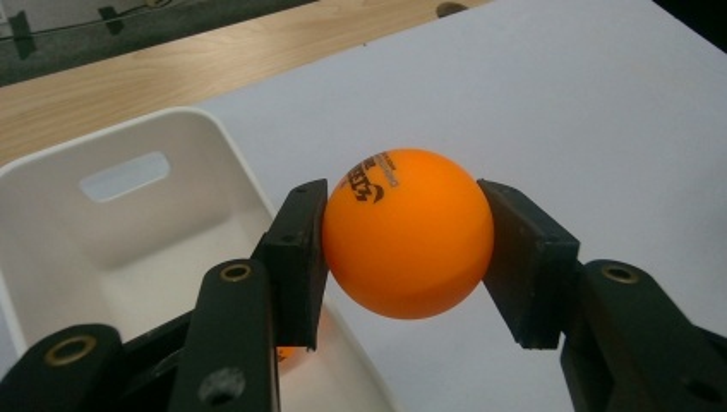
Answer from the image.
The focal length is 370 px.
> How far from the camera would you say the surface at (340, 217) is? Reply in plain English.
Estimated at 8.5 centimeters.
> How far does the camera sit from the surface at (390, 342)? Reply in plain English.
Maybe 23.4 centimeters.
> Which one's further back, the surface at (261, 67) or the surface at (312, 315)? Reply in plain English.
I think the surface at (261, 67).
